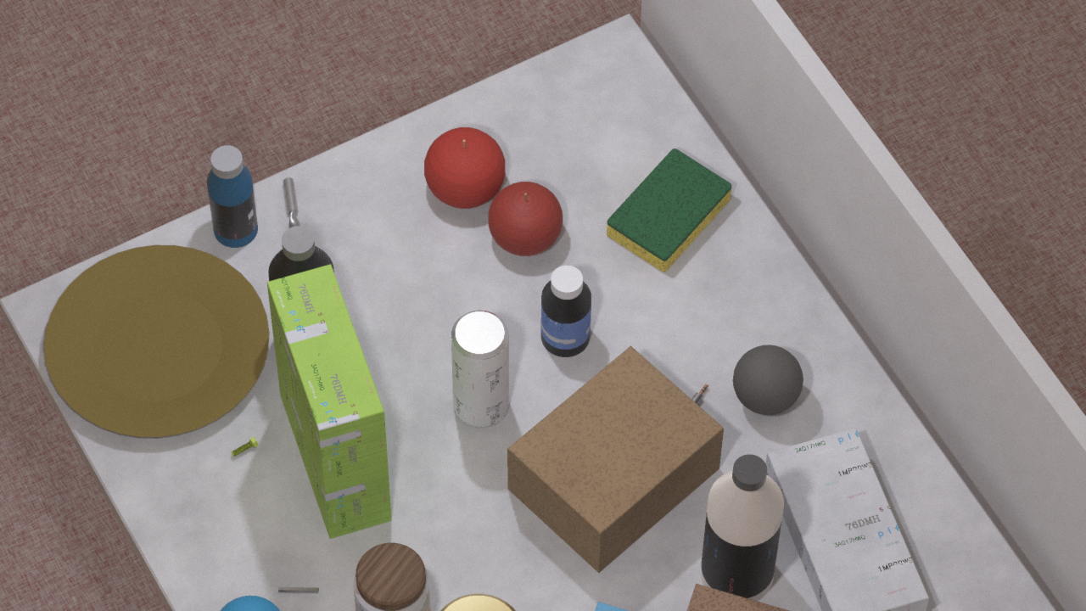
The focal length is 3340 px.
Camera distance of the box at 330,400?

Approximately 2.95 metres

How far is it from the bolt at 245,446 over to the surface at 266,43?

Approximately 1.47 metres

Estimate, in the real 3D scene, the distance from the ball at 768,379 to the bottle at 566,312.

Approximately 0.20 metres

